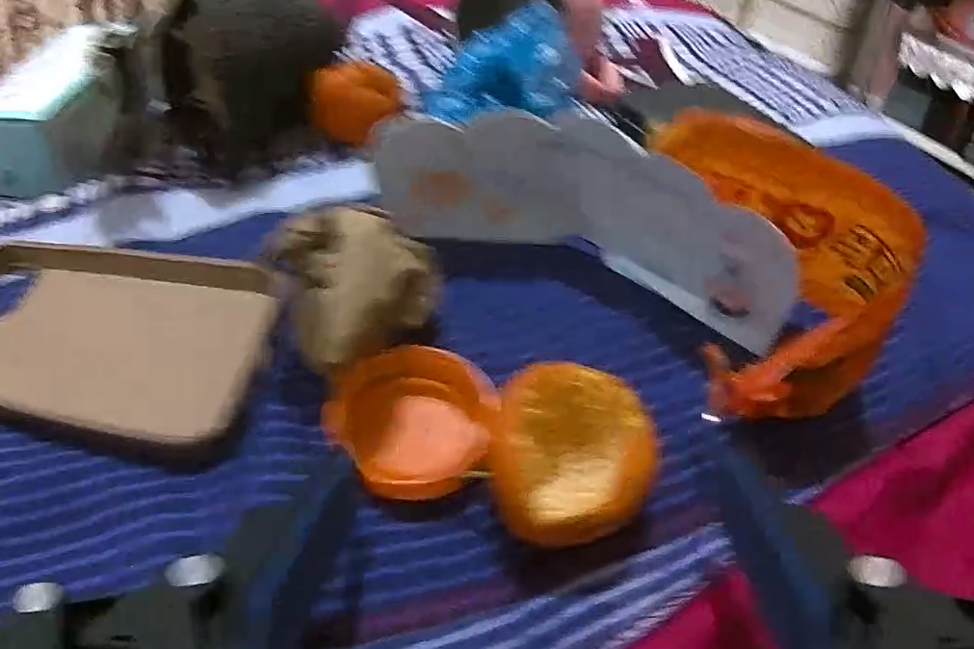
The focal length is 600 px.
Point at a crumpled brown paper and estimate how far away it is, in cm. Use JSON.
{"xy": [361, 287], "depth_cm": 13.9}
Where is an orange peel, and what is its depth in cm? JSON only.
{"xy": [525, 451], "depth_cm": 12.6}
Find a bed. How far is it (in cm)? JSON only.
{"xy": [53, 537], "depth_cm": 10.7}
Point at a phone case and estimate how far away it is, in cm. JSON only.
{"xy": [92, 345], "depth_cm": 15.5}
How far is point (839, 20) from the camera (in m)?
1.620
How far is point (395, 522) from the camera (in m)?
0.130
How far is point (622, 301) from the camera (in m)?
0.196
